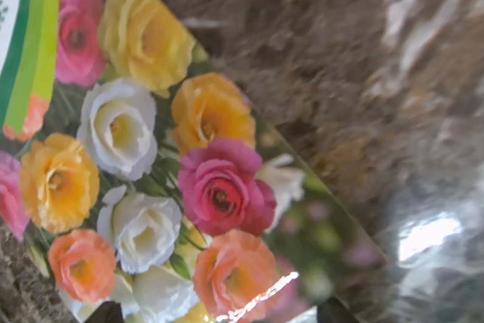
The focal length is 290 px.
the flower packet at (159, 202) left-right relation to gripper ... left
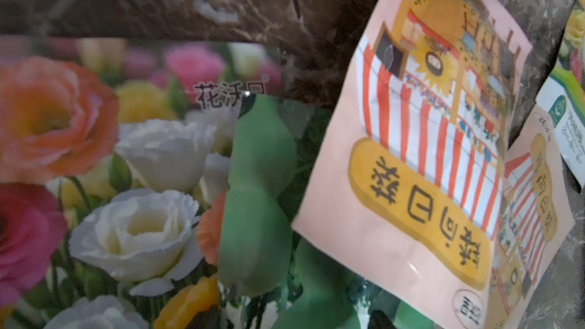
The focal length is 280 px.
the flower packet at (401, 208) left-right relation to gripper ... right
